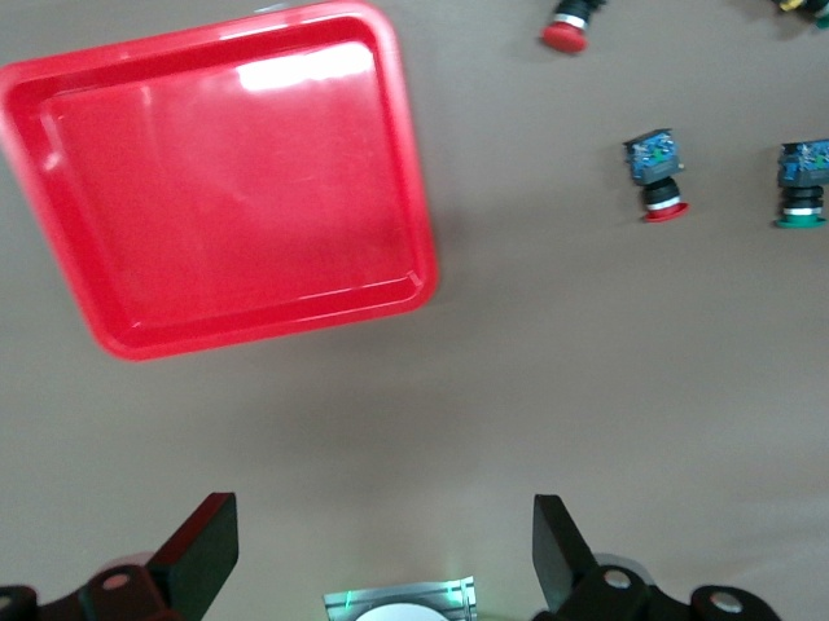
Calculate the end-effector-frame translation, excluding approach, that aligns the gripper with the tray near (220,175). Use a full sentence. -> The in-plane displacement between the gripper axis and the tray amounts to 0.168 m to the left and 0.163 m up.
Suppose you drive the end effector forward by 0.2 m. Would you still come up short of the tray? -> yes
